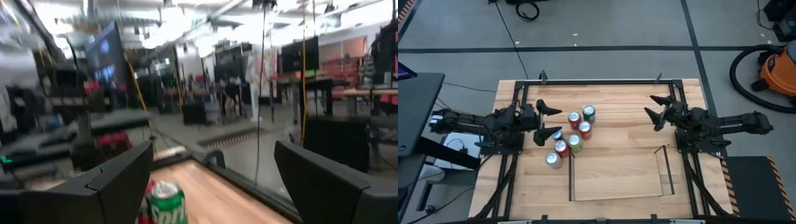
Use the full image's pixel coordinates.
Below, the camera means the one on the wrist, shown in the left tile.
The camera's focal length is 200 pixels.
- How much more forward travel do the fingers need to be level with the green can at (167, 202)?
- 173 millimeters
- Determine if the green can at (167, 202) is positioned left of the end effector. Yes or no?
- yes
